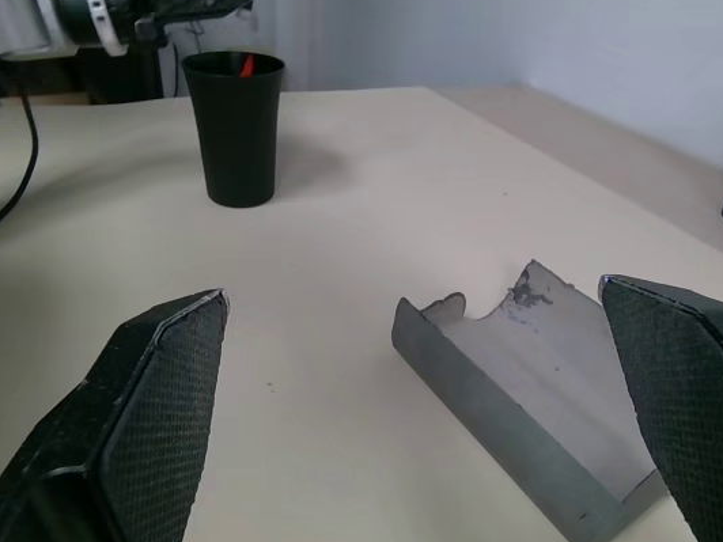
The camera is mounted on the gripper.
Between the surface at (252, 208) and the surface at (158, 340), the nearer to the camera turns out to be the surface at (158, 340).
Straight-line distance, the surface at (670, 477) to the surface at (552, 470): seventeen centimetres.
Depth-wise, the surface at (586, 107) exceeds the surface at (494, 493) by fifty-four centimetres.
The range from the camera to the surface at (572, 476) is twenty-three centimetres.
